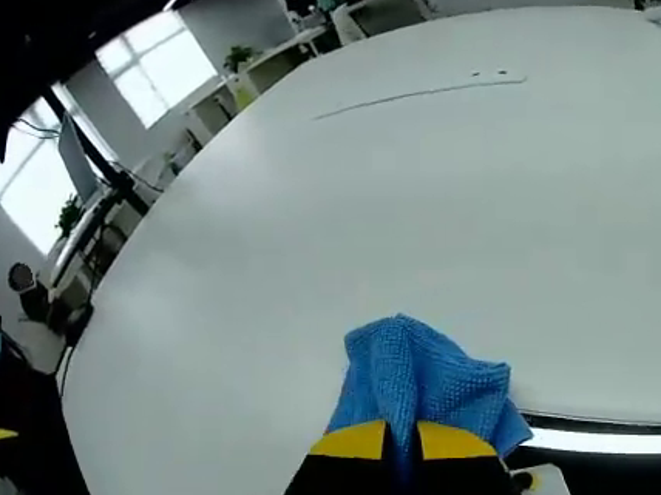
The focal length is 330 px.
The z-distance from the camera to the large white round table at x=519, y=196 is 18.4 cm.
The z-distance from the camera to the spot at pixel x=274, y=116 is 62.6 cm.
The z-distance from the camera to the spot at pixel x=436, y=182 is 23.2 cm.
